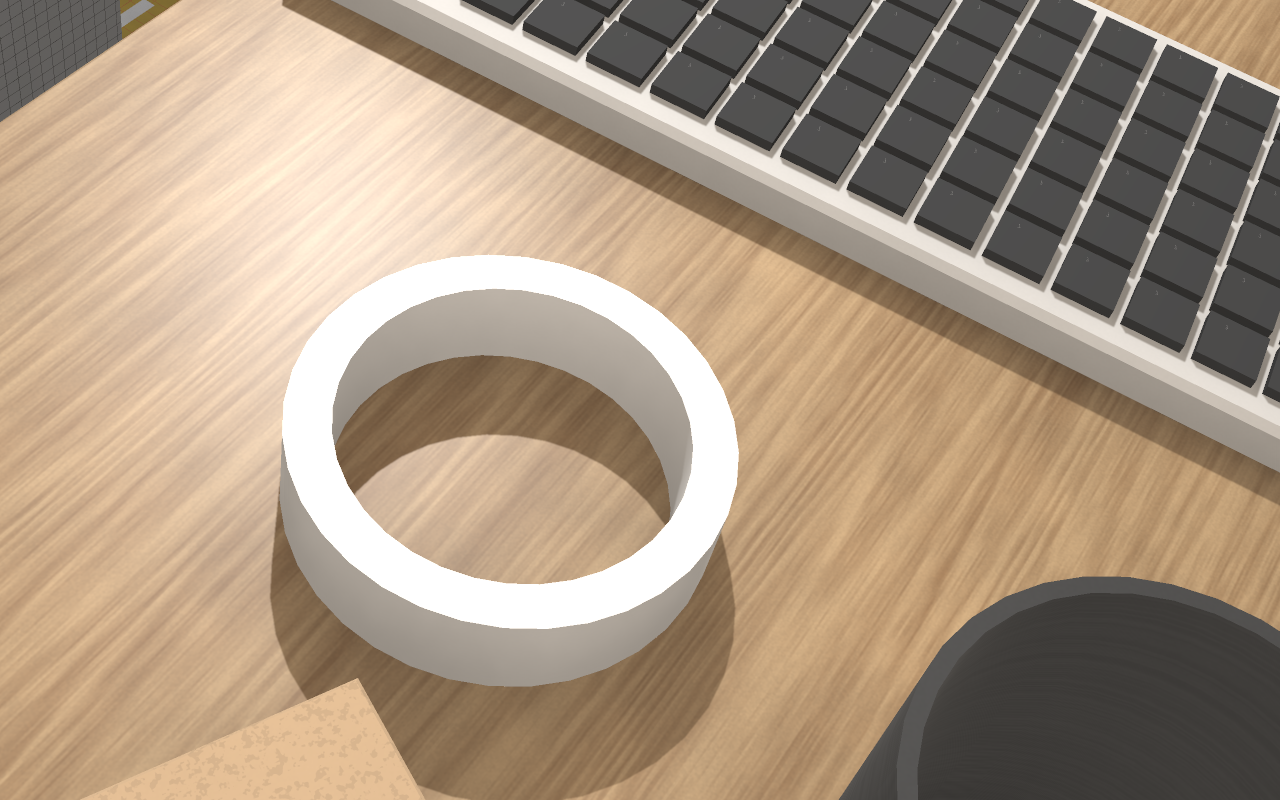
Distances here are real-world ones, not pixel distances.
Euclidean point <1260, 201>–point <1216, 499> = 0.09m.
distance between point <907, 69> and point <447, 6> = 0.13m.
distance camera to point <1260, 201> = 0.46m.
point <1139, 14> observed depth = 0.53m.
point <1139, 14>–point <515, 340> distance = 0.25m.
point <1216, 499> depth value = 0.41m.
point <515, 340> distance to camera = 0.39m.
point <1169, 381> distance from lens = 0.42m.
